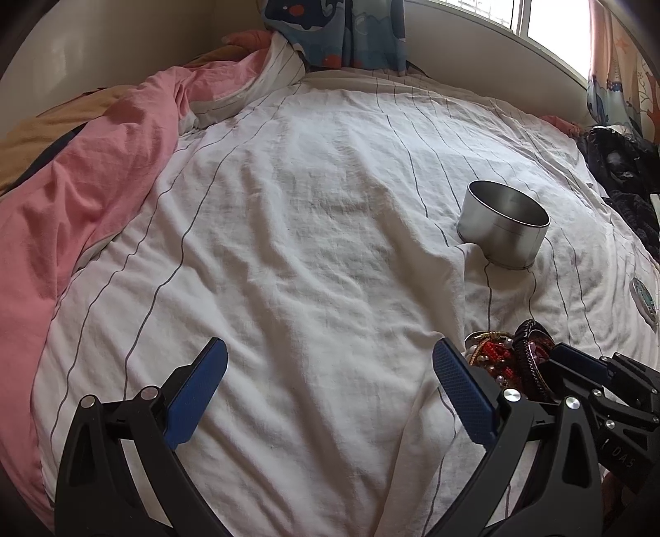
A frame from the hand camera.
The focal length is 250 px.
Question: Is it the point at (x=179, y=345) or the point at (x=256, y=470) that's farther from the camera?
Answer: The point at (x=179, y=345)

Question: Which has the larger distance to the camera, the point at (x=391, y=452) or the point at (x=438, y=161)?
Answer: The point at (x=438, y=161)

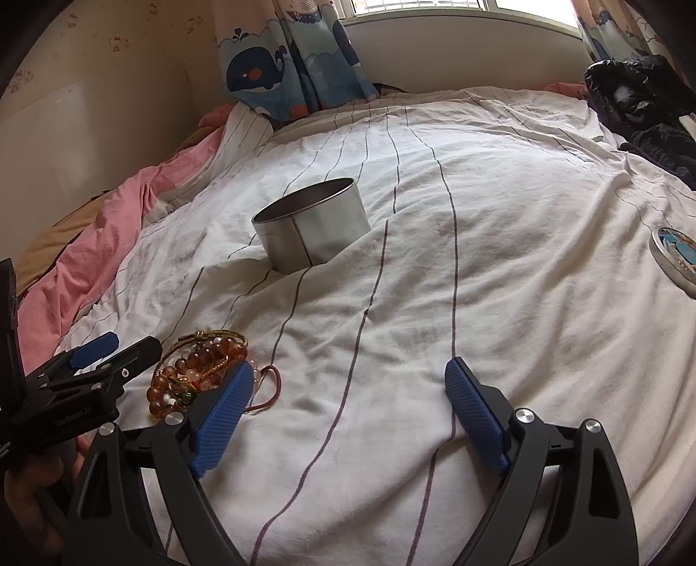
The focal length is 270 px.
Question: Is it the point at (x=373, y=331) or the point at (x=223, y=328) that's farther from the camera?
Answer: The point at (x=223, y=328)

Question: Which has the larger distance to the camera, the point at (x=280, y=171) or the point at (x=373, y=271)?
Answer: The point at (x=280, y=171)

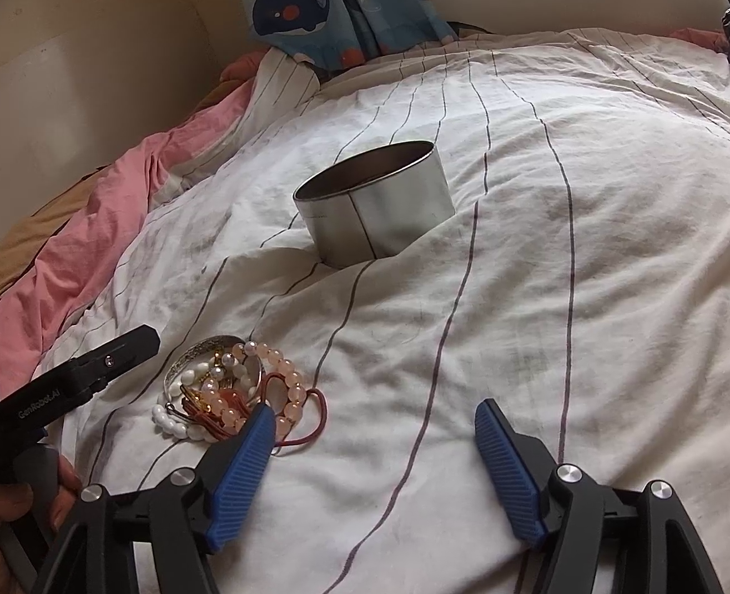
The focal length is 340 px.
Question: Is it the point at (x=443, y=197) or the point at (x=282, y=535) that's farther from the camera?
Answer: The point at (x=443, y=197)

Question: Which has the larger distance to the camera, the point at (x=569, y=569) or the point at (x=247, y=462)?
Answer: The point at (x=247, y=462)

